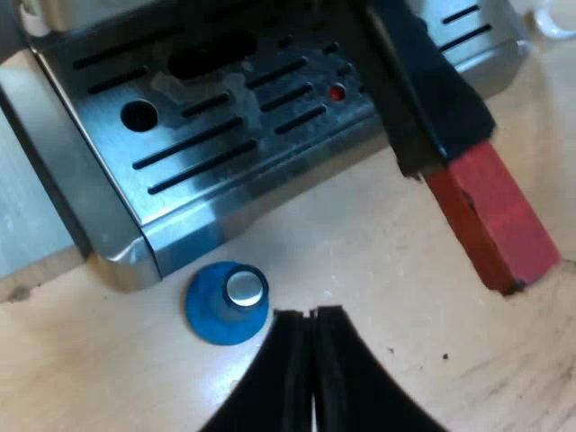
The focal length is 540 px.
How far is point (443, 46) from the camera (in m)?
0.359
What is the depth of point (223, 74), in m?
0.313
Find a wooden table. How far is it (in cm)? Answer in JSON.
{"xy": [379, 271], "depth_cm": 36.9}
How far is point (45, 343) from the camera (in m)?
0.306
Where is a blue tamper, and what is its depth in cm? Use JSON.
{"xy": [226, 301], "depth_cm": 26.8}
